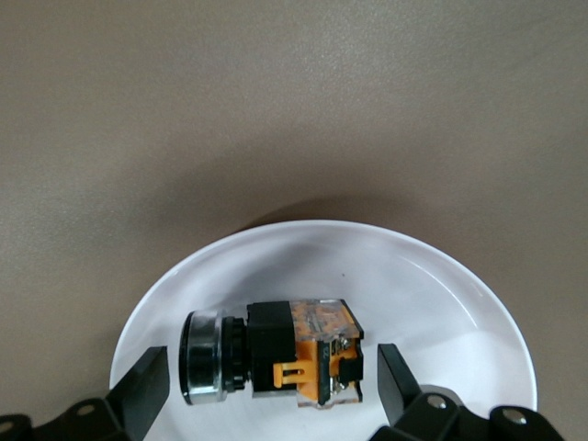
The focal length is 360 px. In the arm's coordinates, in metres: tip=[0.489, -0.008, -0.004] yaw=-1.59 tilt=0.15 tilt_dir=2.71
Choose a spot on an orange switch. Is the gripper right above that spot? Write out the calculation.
Orange switch: pixel (275, 353)
Where the gripper would land: (272, 351)
Gap right in the picture ≈ 0.005 m
Gap up in the picture ≈ 0.019 m
Picture right, in the arm's axes = (cos(yaw), sin(yaw)) = (cos(-1.59), sin(-1.59)) = (-0.019, -1.000)
Picture up, in the arm's axes = (-sin(yaw), cos(yaw)) = (1.000, -0.019)
Move = gap right × picture right + gap up × picture up = 0.005 × (-0.019, -1.000) + 0.019 × (1.000, -0.019) = (0.019, -0.005) m
Target = tip + move = (0.489, -0.008) + (0.019, -0.005) = (0.508, -0.013) m
Distance to move = √(0.019² + (-0.005)²) = 0.01965 m
Lined up (within 0.02 m)? 0.01965 < 0.02, so yes
